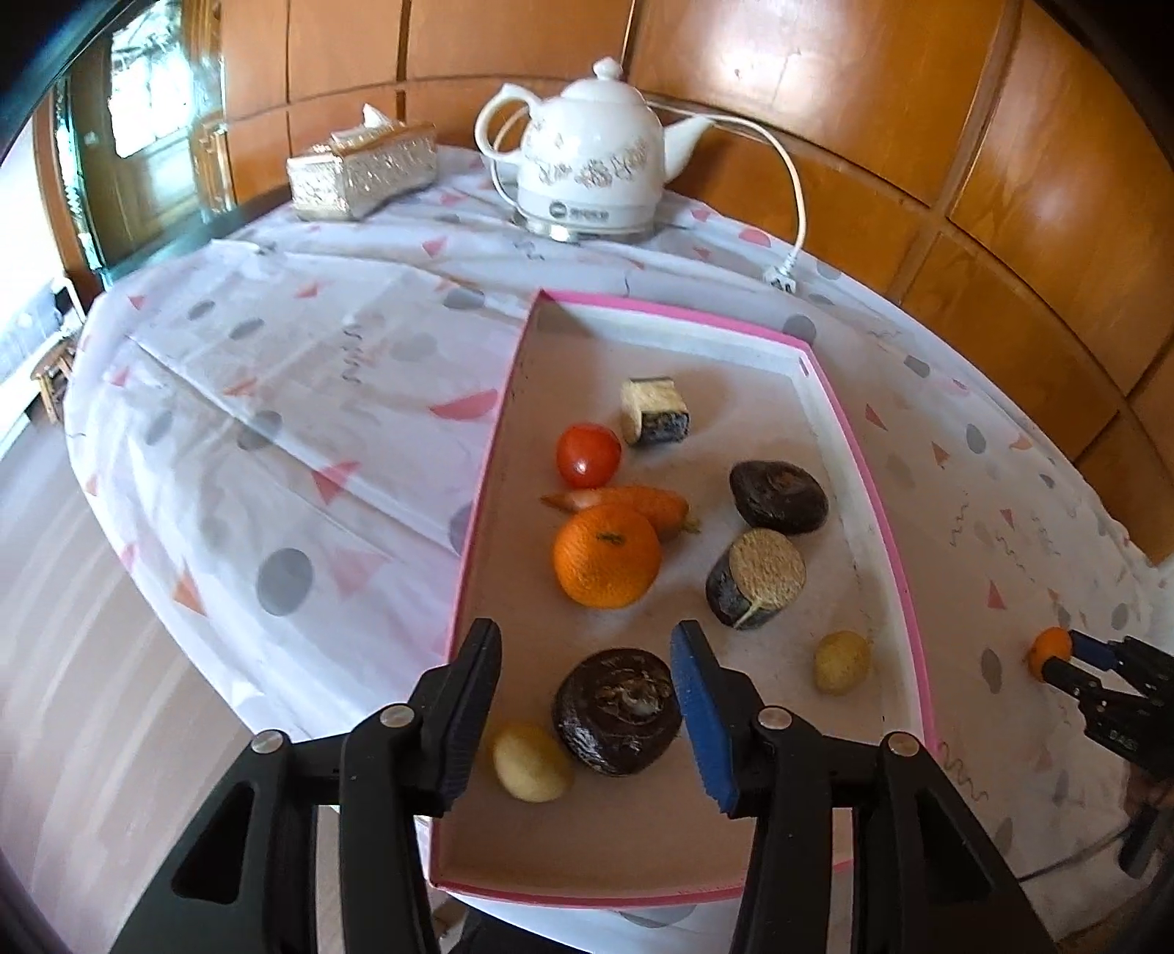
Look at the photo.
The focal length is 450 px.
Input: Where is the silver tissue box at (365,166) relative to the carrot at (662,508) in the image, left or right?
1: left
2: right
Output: 1
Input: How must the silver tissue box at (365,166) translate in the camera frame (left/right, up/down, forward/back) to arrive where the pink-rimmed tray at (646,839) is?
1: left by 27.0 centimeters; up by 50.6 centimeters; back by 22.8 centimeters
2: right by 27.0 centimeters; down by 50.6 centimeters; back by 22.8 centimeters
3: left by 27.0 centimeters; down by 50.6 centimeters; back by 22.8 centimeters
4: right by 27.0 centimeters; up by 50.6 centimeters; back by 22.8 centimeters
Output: 2
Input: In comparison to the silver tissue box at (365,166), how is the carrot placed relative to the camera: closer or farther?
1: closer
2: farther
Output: 1
